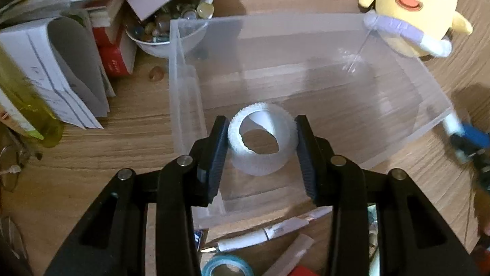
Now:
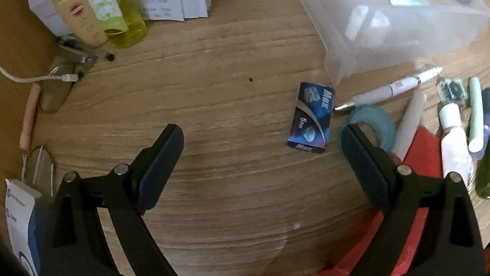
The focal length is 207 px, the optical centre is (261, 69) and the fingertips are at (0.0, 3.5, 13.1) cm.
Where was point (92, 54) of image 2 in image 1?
[26, 150]
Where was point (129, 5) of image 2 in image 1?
[42, 113]
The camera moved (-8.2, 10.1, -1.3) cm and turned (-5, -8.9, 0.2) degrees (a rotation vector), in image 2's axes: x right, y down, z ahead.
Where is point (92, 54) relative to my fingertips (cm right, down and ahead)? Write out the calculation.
Same point in image 1: (26, 150)
Lens distortion: too large to triangulate
Depth by eye: about 17.1 cm
Right of the camera: about -18.7 cm
Down from the camera: about -1.6 cm
Offset = (right, down, depth) - fingertips = (-18.7, -1.6, 17.1) - (0.0, 3.5, 13.1) = (-18.7, -5.1, 4.0) cm
Between the fingers? no
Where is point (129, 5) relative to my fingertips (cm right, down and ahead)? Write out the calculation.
Same point in image 1: (42, 113)
Lens distortion: too large to triangulate
Depth by eye: about 16.8 cm
Right of the camera: about -13.1 cm
Down from the camera: about -6.3 cm
Offset = (right, down, depth) - fingertips = (-13.1, -6.3, 16.8) - (0.0, 3.5, 13.1) = (-13.1, -9.8, 3.7) cm
Between the fingers? no
